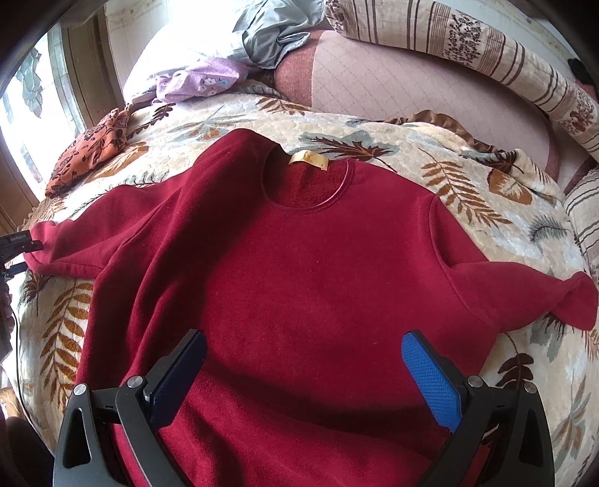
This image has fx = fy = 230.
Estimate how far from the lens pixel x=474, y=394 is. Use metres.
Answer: 0.054 metres
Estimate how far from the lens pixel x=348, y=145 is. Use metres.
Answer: 0.310 metres
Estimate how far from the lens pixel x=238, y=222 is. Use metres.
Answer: 0.208 metres
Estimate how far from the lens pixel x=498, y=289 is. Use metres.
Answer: 0.150 metres
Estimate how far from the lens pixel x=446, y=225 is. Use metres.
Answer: 0.209 metres
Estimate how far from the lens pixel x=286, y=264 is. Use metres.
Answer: 0.189 metres
